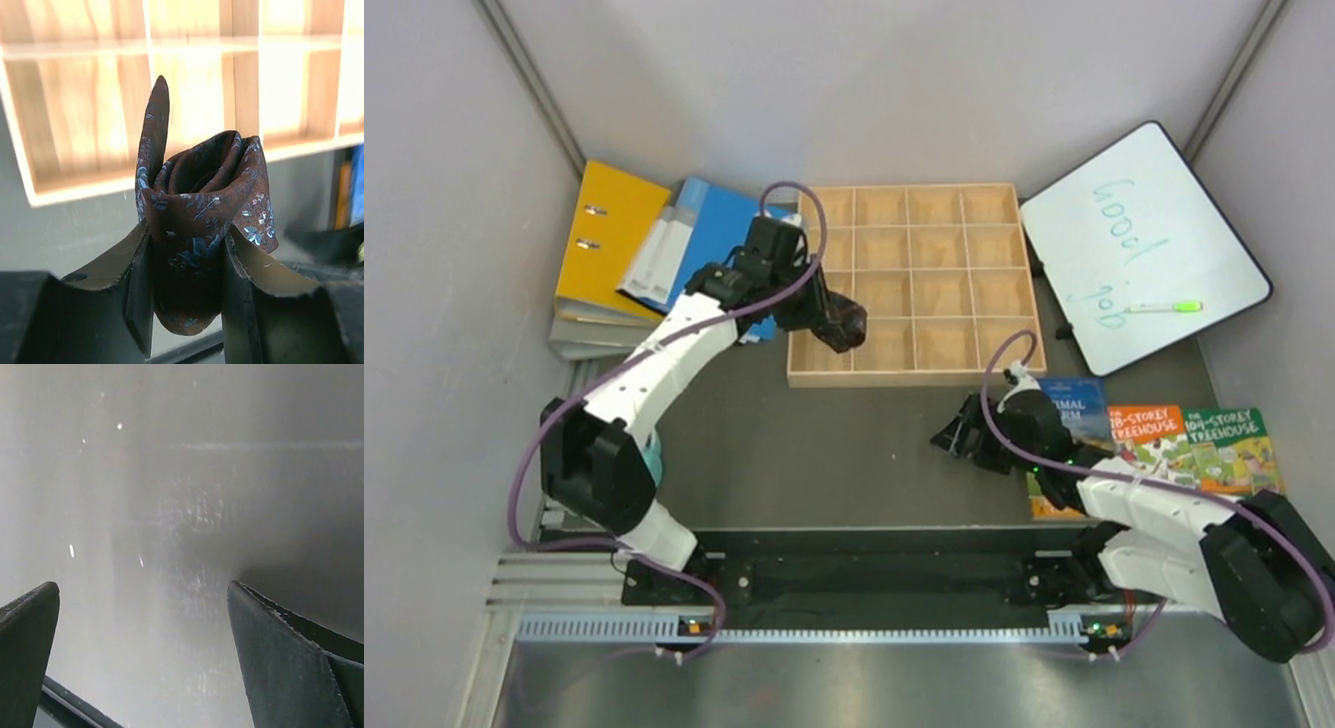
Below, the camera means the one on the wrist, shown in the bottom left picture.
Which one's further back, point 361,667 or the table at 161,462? The table at 161,462
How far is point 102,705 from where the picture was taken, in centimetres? About 23.6 cm
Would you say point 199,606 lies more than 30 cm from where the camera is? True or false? False
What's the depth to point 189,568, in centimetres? About 16.6 cm
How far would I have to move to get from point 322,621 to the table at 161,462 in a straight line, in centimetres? About 9.8 cm
